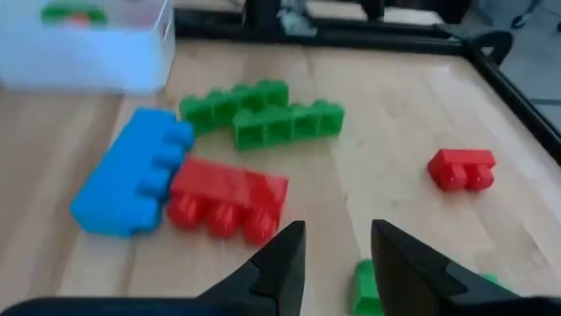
Suppose the frame gets spun around a half turn. Would the blue block at x=124, y=191 then be to the left or right of the long green block at x=366, y=306?
=> Right.
Reading the scene right to left like a line of text, which comes first, the long green block at x=366, y=306 or the blue block at x=124, y=191?
=> The long green block.
If each half of the frame held a separate inventory, which half's inventory, left or right, would contain the red two-stud block at x=458, y=166?
=> Right.
